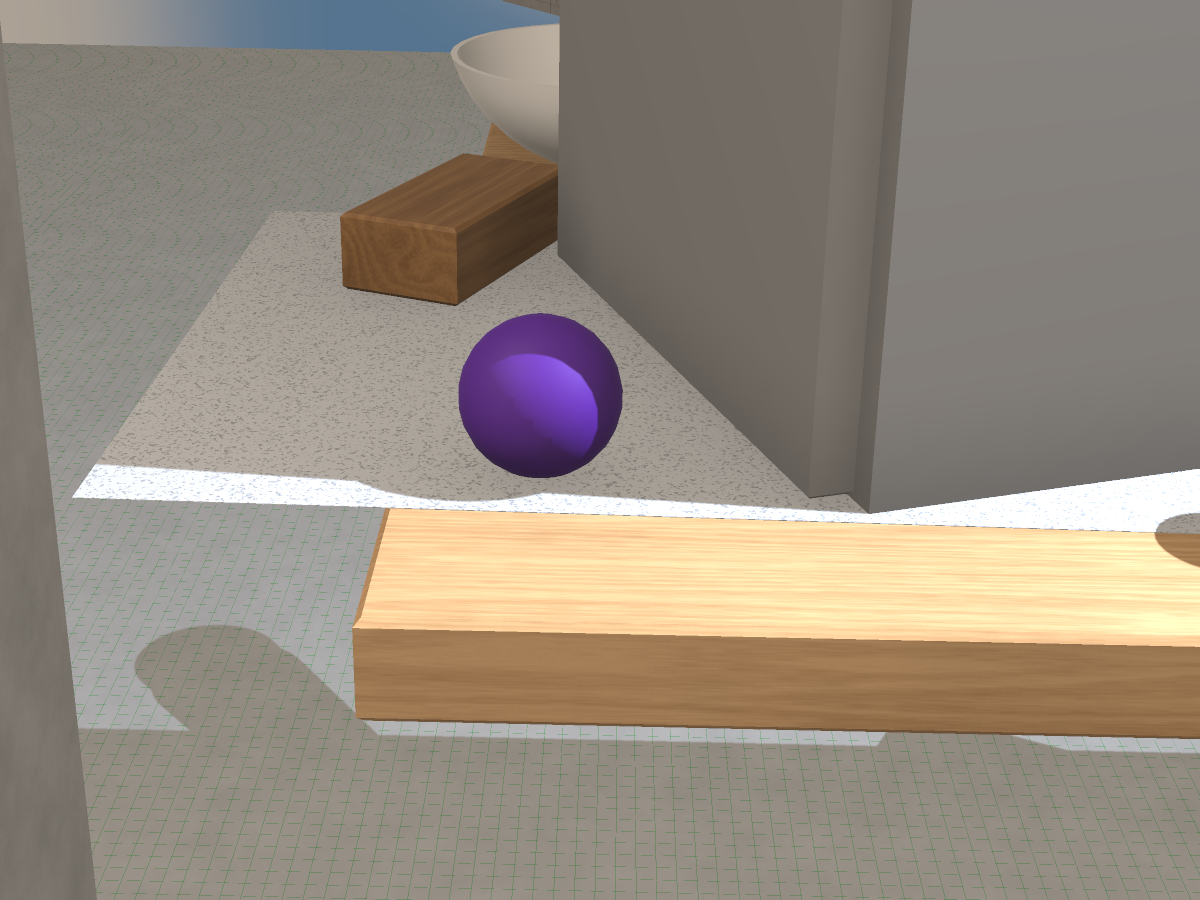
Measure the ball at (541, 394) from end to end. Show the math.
Physical size ≈ 4.6 cm
Edges: (541, 313), (541, 477)
Size in the image = 477 − 313 = 164 px
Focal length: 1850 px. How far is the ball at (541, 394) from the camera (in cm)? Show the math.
Depth = focal length × physical size / size in the image = 1850 × 4.6 / 164 = 51.9 cm
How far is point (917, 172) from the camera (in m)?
0.48
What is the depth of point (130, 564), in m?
2.26
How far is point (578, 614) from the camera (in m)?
0.46
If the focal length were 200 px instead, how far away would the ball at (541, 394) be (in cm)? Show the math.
Depth = focal length × physical size / size in the image = 200 × 4.6 / 164 = 5.6 cm
